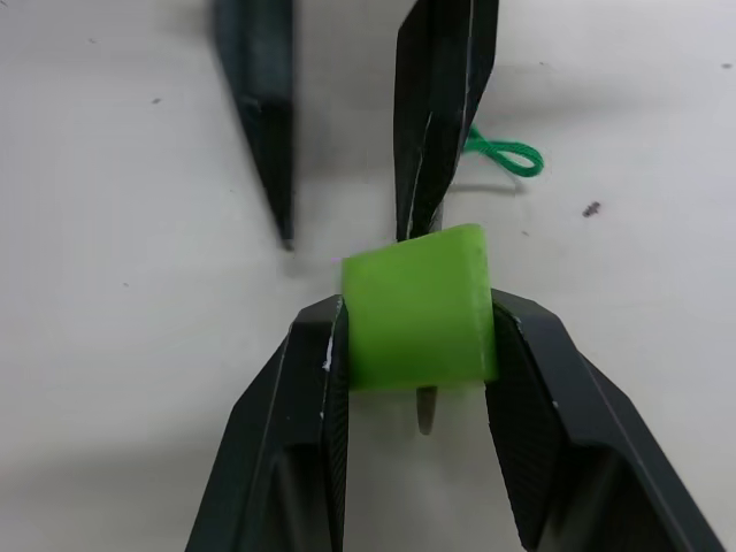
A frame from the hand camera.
I'd like to know the width of the light green block.
2.7 cm

What's the z-distance of the light green block from the camera?
8.3 cm

